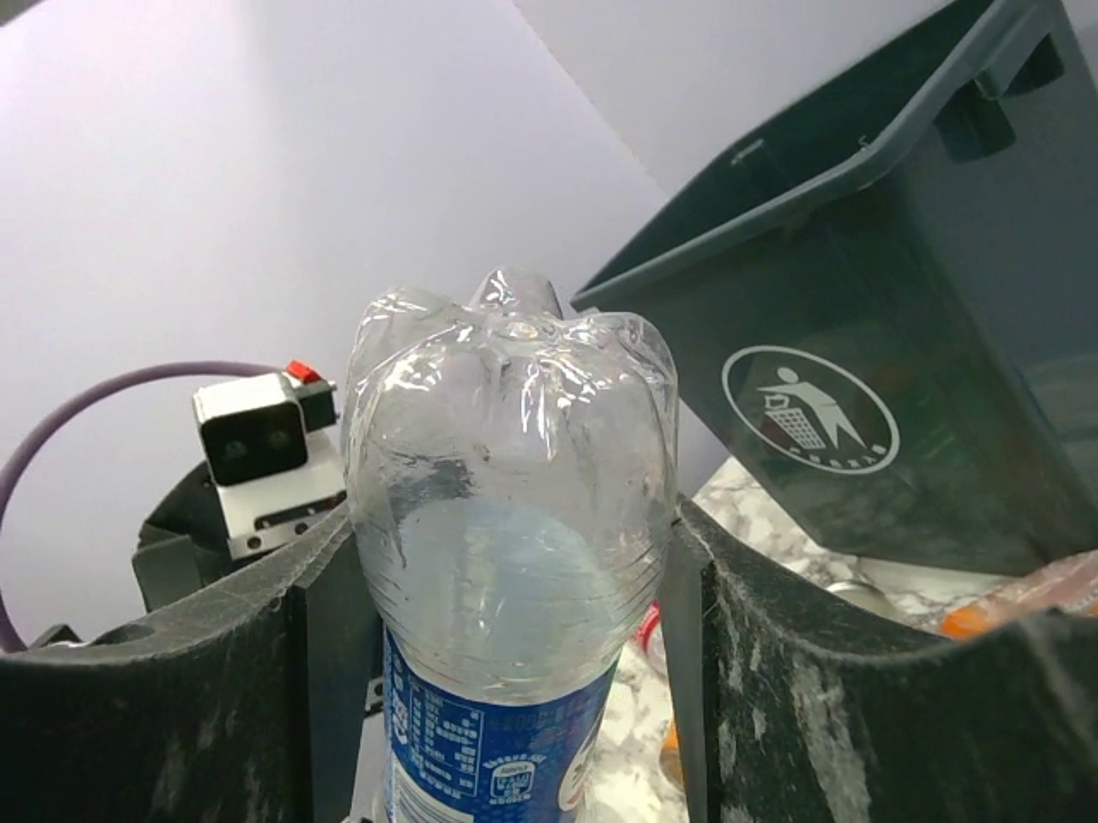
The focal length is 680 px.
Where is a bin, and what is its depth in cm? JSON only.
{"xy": [867, 287], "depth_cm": 36.7}
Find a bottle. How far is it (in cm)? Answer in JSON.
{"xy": [508, 427], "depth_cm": 11.0}
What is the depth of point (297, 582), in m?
0.09
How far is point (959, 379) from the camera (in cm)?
37.7
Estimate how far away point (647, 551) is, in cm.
12.5
